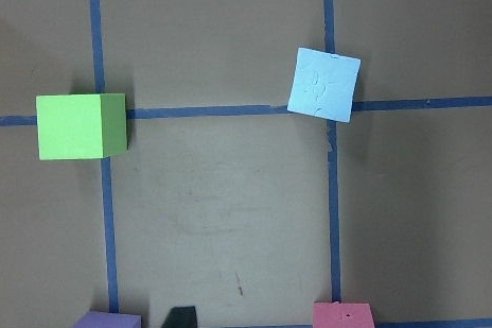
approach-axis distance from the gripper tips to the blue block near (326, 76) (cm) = 31
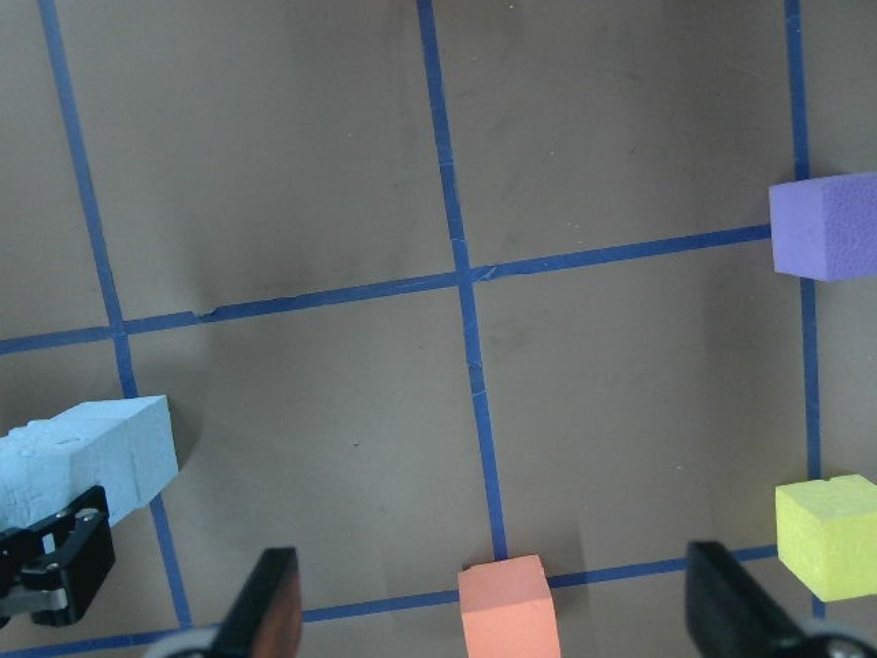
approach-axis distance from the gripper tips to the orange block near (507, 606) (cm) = 25
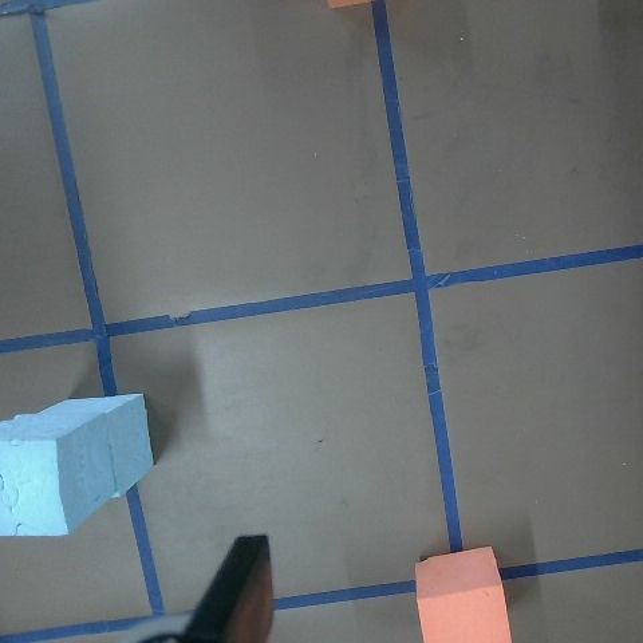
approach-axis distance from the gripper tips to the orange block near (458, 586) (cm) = 27
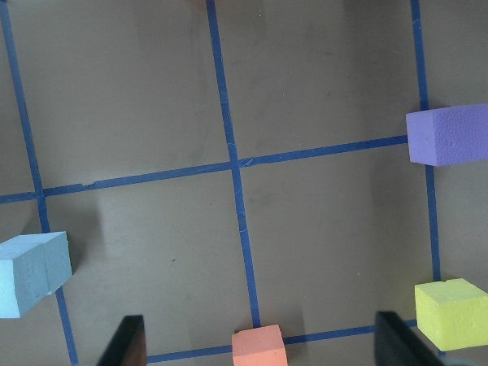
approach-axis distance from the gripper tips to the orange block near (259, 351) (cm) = 26
